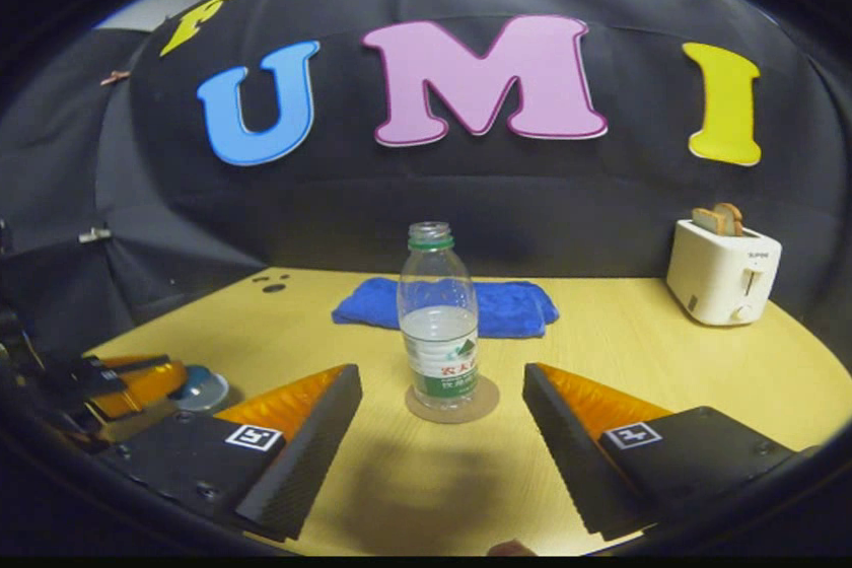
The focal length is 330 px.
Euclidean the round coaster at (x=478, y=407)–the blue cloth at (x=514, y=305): 23.9 cm
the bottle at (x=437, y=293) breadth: 6.2 cm
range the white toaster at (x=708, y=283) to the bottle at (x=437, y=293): 43.5 cm
